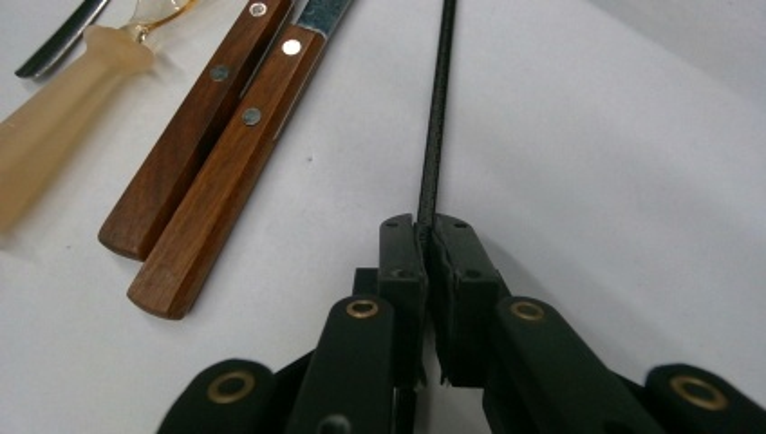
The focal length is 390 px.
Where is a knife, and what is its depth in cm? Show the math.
Pixel: (167, 286)
Endpoints: (218, 139), (262, 164)
Apparent size = √((262 − 218)² + (164 − 139)²) = 51 px
Actual size ≈ 1.5 cm
Distance from the camera = focal length × actual size / apparent size = 390 × 1.5 / 51 = 11.5 cm
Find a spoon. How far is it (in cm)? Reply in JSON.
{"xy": [44, 129], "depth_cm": 11.8}
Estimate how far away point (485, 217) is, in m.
0.12
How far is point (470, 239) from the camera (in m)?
0.09
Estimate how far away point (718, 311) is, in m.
0.11
